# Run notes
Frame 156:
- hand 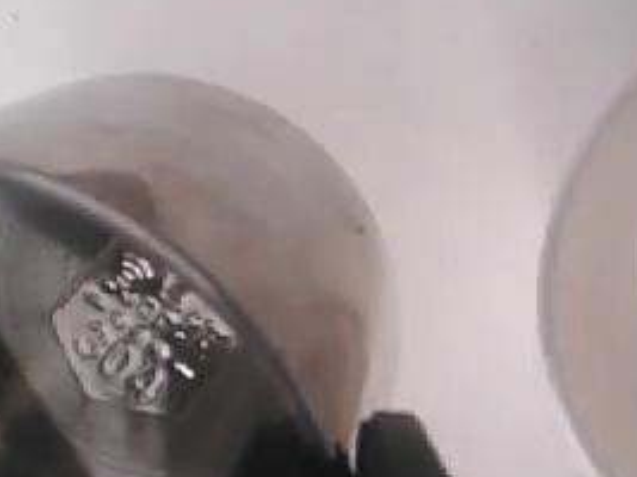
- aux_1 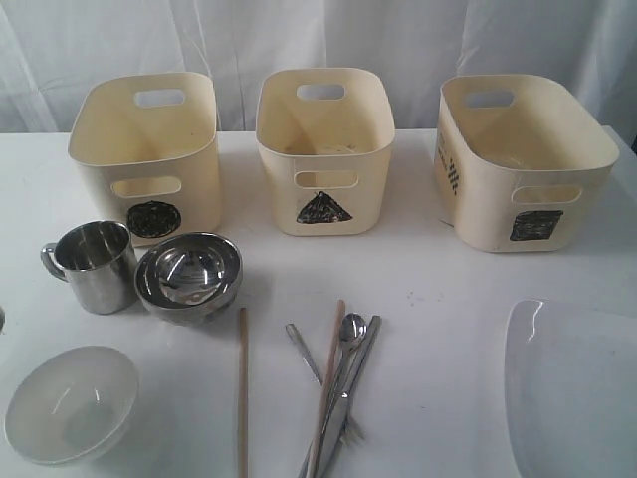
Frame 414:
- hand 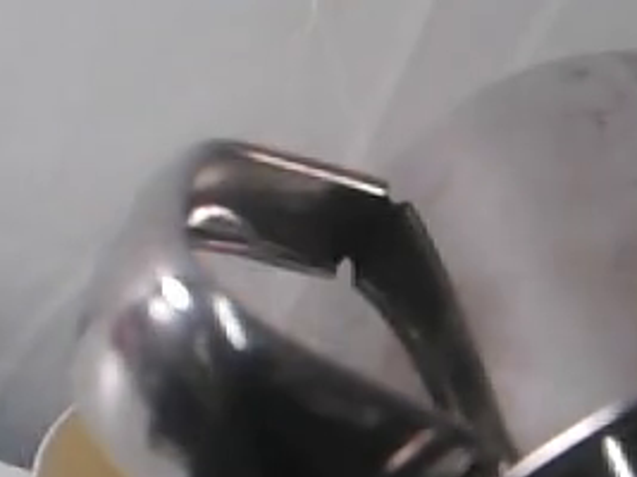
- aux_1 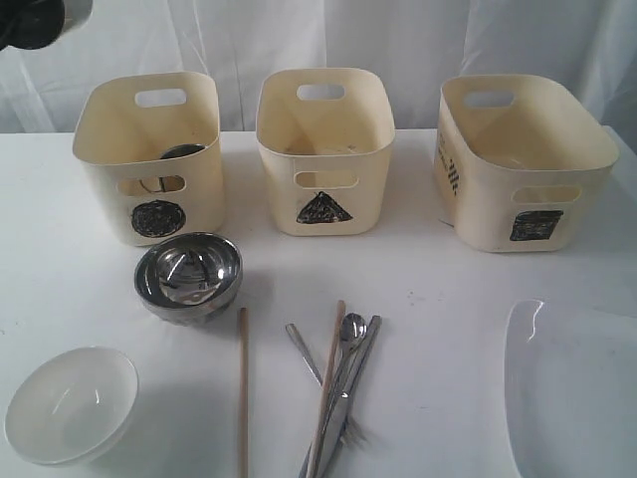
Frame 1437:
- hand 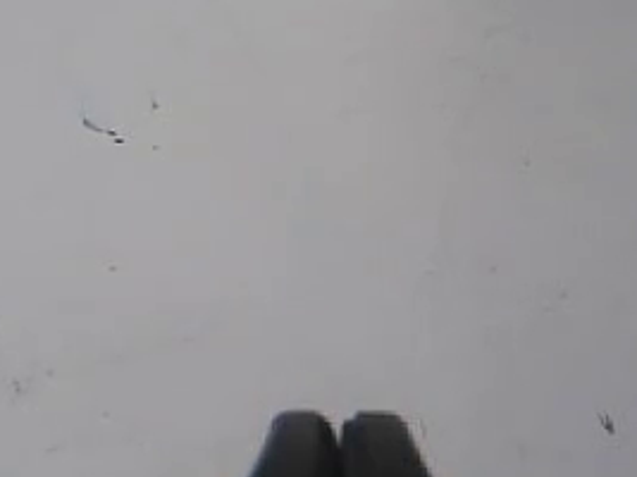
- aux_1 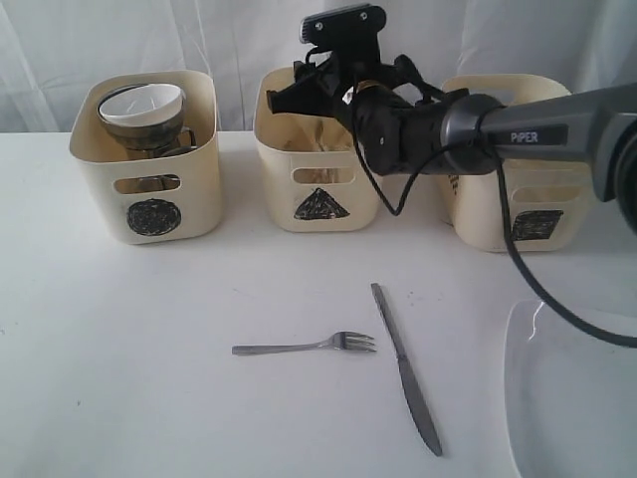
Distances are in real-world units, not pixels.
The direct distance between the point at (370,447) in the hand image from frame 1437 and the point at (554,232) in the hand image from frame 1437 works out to 0.189 meters.
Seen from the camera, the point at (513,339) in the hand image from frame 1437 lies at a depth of 0.266 meters.
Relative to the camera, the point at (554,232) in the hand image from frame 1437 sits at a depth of 0.289 meters.
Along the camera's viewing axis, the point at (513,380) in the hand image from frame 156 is 0.264 meters out.
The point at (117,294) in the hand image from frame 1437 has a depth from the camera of 0.268 meters.
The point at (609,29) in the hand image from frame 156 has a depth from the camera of 0.258 meters.
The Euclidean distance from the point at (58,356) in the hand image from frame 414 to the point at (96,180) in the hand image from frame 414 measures 0.102 meters.
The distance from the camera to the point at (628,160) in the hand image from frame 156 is 0.260 meters.
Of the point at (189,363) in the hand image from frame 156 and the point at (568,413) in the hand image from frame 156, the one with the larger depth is the point at (568,413) in the hand image from frame 156.
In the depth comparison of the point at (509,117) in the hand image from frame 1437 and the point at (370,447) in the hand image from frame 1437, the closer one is the point at (370,447) in the hand image from frame 1437.
